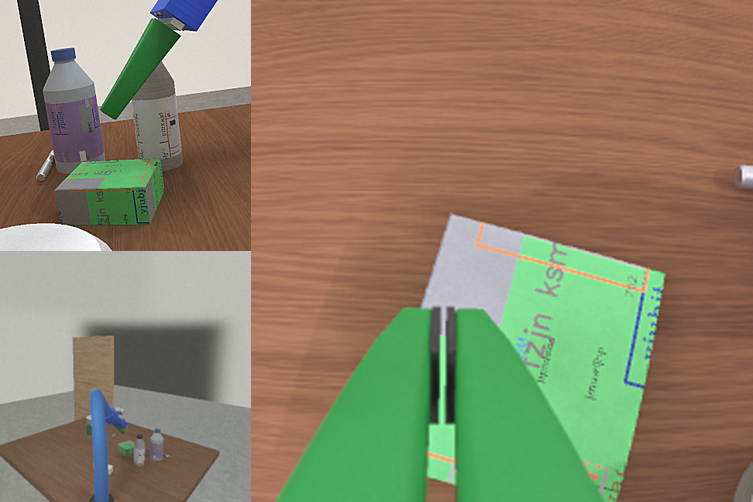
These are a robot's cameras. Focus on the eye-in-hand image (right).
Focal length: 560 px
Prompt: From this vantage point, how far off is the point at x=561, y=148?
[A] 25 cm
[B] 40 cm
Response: A

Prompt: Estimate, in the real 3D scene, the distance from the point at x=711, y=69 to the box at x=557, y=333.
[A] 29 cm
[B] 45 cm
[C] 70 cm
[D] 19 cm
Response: D

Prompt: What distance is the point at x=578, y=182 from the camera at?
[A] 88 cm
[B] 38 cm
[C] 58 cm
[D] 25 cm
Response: D

